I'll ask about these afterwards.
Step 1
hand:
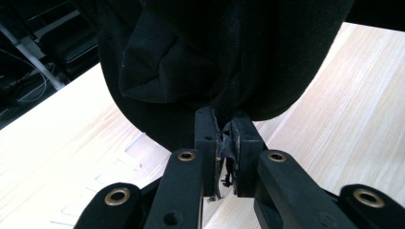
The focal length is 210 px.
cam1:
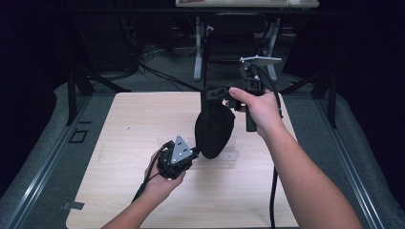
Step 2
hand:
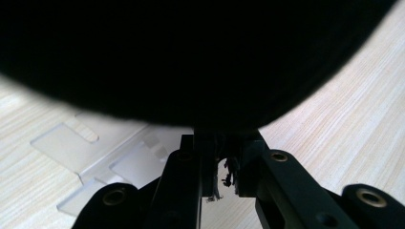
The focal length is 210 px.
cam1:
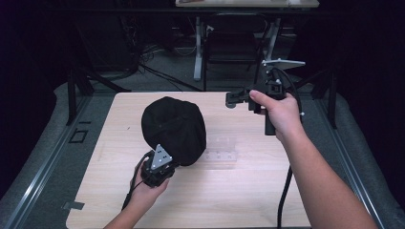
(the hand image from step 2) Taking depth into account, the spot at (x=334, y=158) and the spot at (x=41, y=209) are 302 millimeters apart.
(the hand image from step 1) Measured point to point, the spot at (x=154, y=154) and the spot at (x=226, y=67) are 238 millimeters apart.
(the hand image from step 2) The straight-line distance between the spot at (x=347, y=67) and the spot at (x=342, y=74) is 16 millimeters.
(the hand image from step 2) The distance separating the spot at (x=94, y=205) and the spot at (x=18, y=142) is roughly 289 millimeters.
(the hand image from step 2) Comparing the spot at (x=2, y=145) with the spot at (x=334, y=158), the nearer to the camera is the spot at (x=334, y=158).
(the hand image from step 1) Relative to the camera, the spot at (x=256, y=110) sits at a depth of 113 millimeters.
